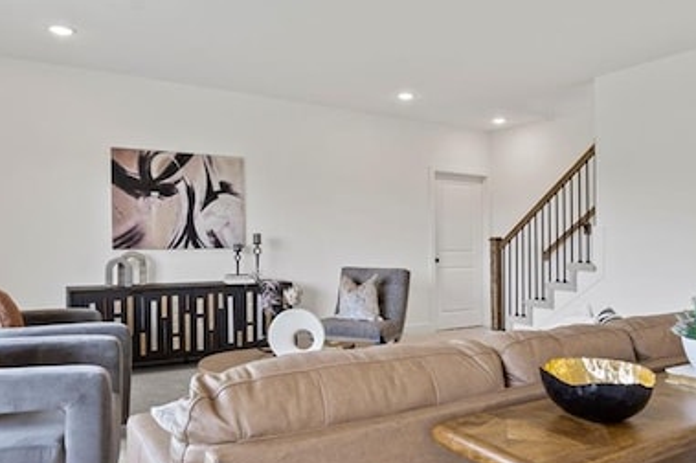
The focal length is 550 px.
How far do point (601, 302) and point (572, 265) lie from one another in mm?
419

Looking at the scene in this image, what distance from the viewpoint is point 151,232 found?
494 centimetres

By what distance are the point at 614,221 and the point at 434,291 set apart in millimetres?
2517

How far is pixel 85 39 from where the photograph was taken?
395cm

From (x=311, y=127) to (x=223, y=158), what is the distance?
1013 mm

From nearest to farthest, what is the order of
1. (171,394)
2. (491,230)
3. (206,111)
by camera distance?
(171,394) → (206,111) → (491,230)

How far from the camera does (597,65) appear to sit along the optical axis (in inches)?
169

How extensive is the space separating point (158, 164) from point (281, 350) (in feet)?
9.69

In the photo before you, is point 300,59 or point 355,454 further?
point 300,59

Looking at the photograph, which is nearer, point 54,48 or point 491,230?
point 54,48

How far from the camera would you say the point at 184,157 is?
5080 millimetres

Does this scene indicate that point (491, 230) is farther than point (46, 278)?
Yes

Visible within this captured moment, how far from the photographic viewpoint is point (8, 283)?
443cm

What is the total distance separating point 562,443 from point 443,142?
19.0ft

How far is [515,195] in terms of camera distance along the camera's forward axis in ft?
22.1

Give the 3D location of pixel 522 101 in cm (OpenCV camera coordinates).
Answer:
(177, -130, 547)

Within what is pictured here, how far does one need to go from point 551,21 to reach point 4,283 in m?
4.41

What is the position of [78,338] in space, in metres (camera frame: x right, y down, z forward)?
(-1.30, 0.52, 2.76)

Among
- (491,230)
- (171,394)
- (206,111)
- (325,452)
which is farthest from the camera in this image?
(491,230)

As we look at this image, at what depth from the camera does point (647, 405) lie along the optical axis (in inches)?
51.6

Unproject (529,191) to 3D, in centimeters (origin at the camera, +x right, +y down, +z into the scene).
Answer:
(221, -48, 655)

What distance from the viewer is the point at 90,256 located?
15.4 feet

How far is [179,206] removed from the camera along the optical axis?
16.6 ft
